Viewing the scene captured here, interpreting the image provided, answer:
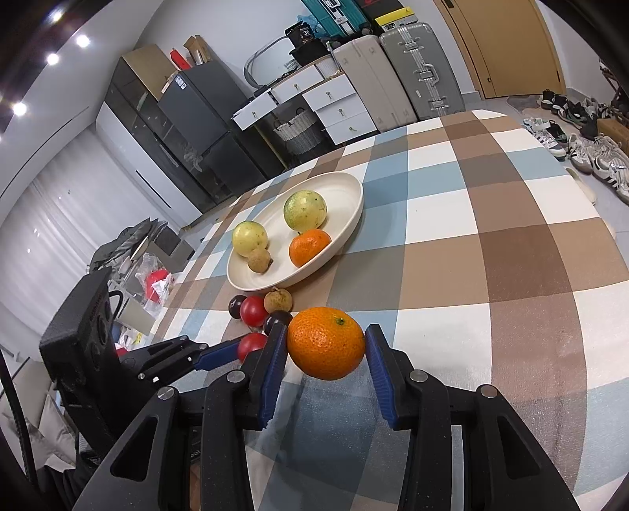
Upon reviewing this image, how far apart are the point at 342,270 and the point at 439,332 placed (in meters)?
0.11

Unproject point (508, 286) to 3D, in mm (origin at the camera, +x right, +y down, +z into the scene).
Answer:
(121, 10, 127)

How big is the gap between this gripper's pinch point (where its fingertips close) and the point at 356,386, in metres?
0.04

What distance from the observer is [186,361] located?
16.5 cm

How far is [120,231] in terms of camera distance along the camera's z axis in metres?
2.34

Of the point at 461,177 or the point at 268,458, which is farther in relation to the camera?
the point at 461,177

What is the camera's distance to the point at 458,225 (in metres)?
0.18

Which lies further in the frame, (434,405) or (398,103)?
(398,103)

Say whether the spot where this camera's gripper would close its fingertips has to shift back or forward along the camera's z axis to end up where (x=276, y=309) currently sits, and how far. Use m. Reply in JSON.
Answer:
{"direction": "forward", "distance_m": 0.077}

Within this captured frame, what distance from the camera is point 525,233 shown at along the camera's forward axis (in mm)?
138

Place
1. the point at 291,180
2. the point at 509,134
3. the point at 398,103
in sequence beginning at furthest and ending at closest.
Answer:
the point at 398,103
the point at 291,180
the point at 509,134

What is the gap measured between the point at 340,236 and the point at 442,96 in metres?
1.51

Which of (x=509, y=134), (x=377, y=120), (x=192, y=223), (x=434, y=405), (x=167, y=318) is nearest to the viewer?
(x=434, y=405)

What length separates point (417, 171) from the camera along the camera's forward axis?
0.26m

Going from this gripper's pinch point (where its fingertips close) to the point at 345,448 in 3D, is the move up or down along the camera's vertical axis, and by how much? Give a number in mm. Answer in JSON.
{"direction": "down", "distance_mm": 71}

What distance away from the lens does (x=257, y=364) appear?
3.40 inches

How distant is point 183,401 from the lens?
0.216ft

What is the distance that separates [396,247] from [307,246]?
0.256 ft

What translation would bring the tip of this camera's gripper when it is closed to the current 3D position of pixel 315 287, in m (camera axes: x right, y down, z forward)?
(-0.011, -0.022, 0.096)

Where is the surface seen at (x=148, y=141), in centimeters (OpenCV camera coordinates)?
(-205.3, -151.2, 190.6)

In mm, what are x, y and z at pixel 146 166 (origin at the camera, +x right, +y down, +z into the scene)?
(-2313, -1363, 2229)

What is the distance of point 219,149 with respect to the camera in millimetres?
1847

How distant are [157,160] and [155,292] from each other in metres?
2.45

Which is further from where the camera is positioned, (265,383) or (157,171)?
(157,171)

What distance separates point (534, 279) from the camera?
11.6 cm

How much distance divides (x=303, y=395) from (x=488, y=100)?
222.9 centimetres

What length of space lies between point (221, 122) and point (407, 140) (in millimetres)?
1935
